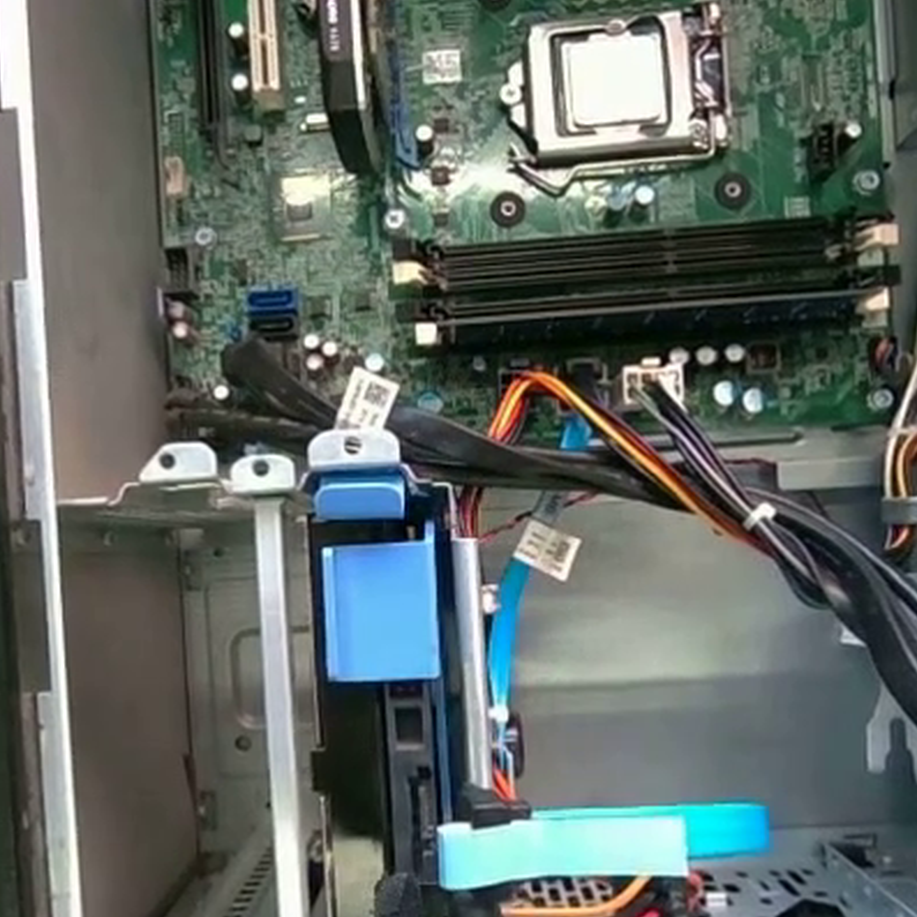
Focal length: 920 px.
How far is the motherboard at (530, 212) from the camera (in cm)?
30.9
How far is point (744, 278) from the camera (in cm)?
29.9
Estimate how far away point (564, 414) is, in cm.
30.3
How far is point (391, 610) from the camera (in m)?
0.175
